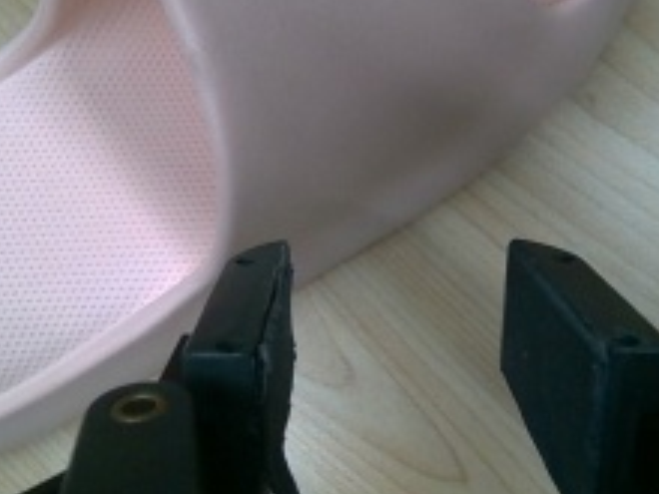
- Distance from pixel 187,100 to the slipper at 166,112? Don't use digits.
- six millimetres
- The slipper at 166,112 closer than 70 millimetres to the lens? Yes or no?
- no
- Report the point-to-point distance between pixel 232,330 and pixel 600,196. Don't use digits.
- one hundred thirty-one millimetres
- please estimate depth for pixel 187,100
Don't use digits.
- one hundred sixty-six millimetres
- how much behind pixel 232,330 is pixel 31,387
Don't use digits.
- eighty-three millimetres
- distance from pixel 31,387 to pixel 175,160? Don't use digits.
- sixty-six millimetres
